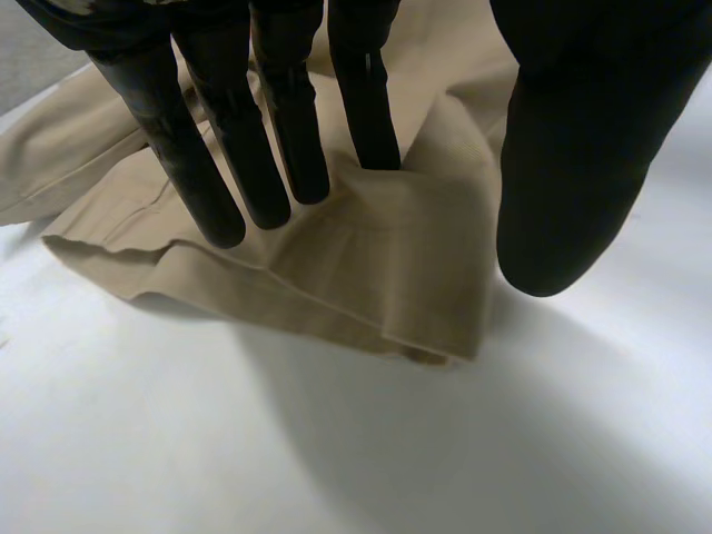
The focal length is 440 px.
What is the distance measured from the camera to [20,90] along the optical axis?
630 mm

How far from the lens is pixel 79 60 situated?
0.654m

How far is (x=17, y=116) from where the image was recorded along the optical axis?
61.7 cm

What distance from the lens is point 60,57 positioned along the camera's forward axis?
2.096 ft
